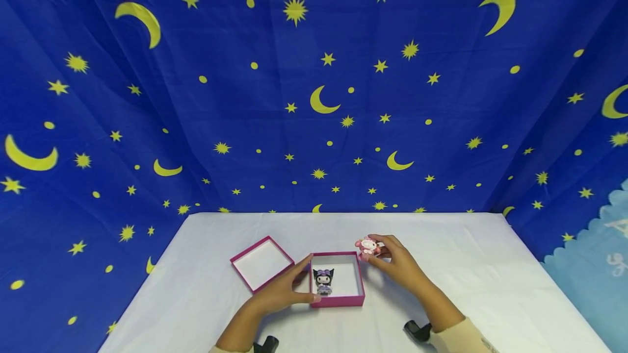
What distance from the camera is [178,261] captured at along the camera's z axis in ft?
2.08

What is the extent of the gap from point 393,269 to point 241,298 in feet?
1.19

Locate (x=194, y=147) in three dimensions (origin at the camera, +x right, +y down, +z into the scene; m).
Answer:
(-0.304, -0.081, 0.581)

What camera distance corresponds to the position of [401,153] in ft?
2.00

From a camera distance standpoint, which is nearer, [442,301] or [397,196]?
[442,301]

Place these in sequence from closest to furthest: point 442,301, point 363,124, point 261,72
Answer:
point 442,301 → point 261,72 → point 363,124

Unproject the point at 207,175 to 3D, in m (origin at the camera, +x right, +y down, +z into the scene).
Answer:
(-0.301, -0.004, 0.648)

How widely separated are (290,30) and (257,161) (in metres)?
0.35

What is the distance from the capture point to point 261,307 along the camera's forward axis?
17.19 inches

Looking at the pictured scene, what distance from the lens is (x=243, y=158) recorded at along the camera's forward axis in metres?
0.62

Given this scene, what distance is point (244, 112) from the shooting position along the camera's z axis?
0.54 metres

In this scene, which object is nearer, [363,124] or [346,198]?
[363,124]

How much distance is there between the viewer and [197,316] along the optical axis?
0.51 metres

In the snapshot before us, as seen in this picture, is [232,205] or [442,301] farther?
[232,205]

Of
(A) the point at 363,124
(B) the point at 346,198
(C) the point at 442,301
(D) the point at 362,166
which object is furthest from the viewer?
(B) the point at 346,198

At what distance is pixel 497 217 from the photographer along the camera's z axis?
72.2 cm

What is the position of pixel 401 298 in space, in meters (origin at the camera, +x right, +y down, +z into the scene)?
(0.194, 0.308, 0.527)

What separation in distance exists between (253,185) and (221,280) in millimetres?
288

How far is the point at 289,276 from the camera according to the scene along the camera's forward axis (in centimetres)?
50.9

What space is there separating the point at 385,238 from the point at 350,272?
150 millimetres

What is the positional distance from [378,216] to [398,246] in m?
0.23

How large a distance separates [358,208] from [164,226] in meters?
0.58

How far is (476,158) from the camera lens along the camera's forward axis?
1.999 ft
